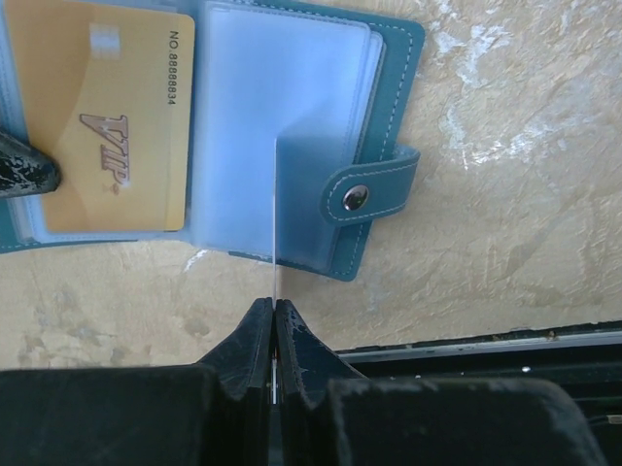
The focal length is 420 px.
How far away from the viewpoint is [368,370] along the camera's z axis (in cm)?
21.0

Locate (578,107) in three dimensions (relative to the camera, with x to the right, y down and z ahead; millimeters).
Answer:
(93, -44, 153)

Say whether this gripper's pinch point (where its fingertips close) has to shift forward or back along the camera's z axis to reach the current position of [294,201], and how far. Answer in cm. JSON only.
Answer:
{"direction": "forward", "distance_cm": 1.9}

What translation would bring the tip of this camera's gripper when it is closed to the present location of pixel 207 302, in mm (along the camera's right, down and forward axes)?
(-39, 6, 59)

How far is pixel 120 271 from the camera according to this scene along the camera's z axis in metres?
0.205

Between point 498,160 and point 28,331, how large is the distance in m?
0.256

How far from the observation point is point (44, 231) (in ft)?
0.512

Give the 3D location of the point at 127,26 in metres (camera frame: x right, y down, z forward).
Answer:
(-0.058, -0.066, 0.130)

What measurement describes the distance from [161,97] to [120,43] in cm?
2.1

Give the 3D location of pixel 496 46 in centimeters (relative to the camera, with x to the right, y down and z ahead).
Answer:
(6.2, -6.3, 14.7)

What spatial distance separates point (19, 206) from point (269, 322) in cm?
10.9

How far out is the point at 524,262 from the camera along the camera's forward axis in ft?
0.589

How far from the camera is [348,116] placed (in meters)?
0.152

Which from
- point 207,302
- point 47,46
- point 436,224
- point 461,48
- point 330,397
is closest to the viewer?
point 330,397

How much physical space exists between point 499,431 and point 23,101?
0.517 feet

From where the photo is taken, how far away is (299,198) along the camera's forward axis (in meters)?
0.166

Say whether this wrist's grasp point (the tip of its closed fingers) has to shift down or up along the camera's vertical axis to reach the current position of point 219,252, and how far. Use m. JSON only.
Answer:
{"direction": "up", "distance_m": 0.019}

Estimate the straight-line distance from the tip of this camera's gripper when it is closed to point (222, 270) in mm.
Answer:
59

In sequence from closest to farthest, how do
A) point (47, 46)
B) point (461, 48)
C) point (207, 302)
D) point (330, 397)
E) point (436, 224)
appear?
point (330, 397), point (47, 46), point (461, 48), point (436, 224), point (207, 302)

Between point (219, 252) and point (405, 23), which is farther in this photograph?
point (219, 252)

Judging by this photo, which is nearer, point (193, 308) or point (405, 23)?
point (405, 23)

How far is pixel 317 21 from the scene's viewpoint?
0.464ft

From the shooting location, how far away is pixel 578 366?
19.4cm

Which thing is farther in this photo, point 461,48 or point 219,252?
point 219,252

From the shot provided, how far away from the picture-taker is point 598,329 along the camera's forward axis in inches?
7.45

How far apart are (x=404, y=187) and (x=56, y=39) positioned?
125mm

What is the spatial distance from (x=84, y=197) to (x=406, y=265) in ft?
0.440
